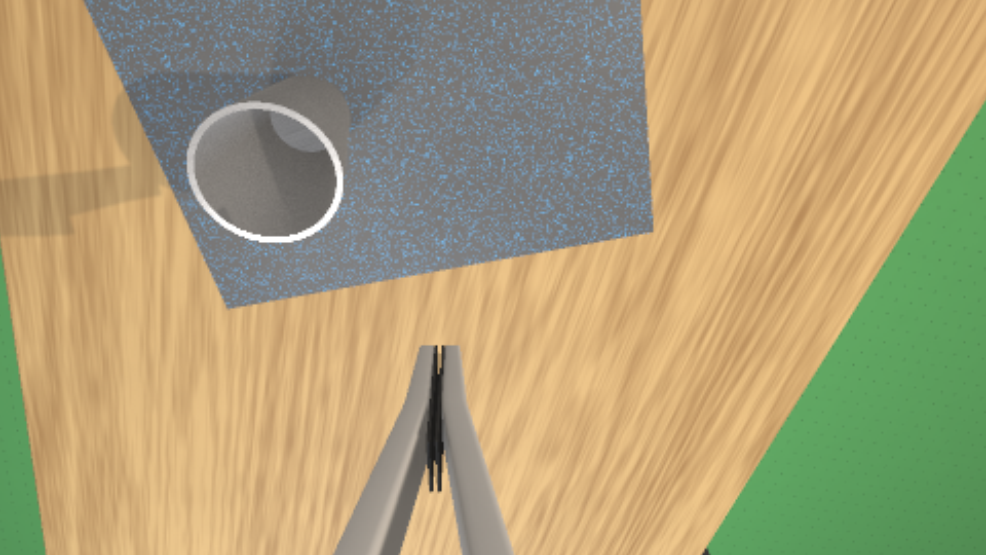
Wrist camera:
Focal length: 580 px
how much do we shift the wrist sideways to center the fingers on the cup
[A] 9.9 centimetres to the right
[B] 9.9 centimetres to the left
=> B
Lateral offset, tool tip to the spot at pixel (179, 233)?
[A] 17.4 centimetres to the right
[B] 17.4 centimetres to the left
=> B
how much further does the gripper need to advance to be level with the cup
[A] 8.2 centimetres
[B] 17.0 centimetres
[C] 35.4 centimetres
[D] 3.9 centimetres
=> B
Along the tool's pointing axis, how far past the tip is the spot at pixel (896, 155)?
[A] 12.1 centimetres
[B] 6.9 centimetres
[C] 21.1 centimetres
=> C
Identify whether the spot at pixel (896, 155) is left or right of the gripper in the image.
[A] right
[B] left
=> A
